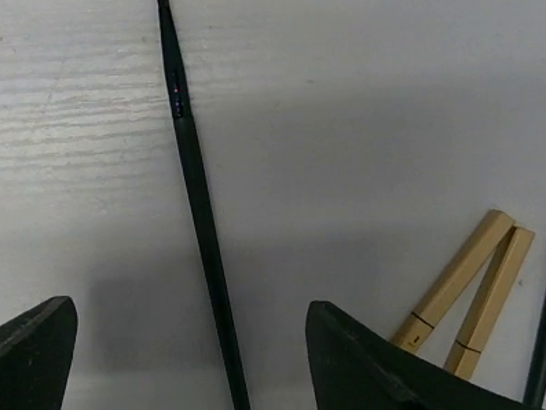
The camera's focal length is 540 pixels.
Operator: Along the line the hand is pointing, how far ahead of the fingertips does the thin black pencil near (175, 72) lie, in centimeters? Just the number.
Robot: 5.1
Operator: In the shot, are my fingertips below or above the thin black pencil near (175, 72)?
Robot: below
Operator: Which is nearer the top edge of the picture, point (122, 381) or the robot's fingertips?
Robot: the robot's fingertips
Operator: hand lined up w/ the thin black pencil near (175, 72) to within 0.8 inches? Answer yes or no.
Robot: no
